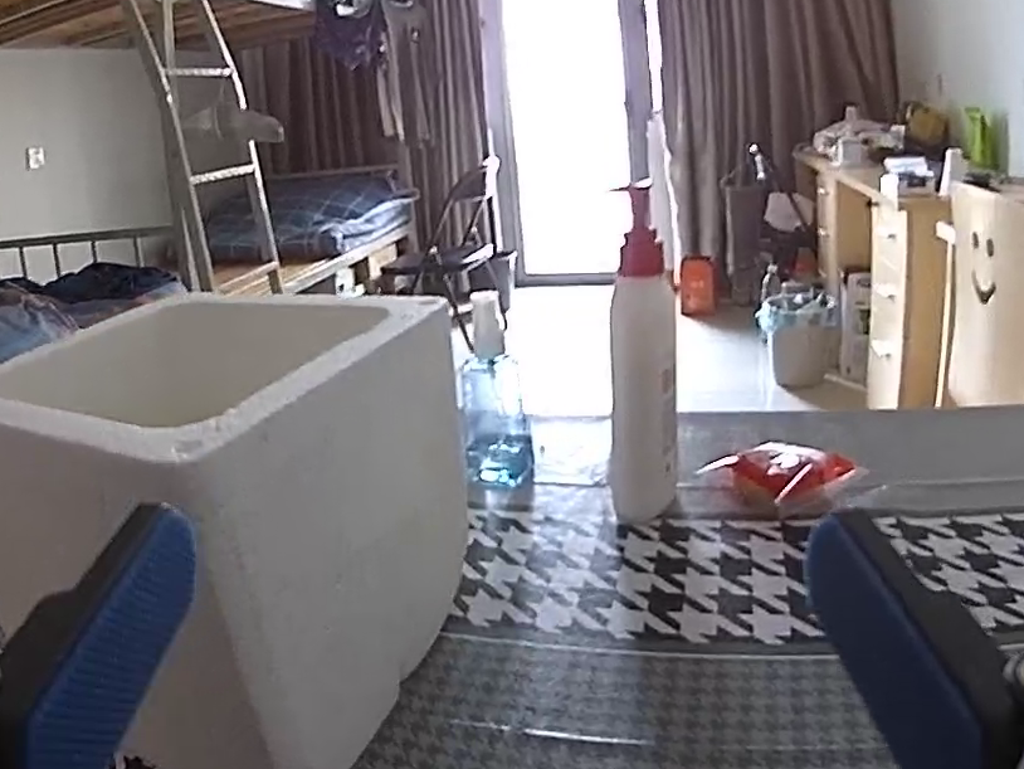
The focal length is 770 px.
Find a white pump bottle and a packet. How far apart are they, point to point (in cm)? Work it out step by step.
White pump bottle: at (644, 395), depth ≈ 42.5 cm
Packet: at (783, 473), depth ≈ 43.7 cm
Offset across the image ≈ 10.4 cm
Depth offset = 43.7 - 42.5 = 1.2 cm
Straight-line distance = √(offset across the image² + depth offset²) = √(10.4² + 1.2²) = 10.5 cm
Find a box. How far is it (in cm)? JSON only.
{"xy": [248, 483], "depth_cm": 21.5}
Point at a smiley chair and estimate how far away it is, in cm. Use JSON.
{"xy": [990, 307], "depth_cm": 106.3}
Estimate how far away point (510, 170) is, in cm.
408.5
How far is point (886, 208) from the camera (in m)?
1.834
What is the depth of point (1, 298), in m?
1.411
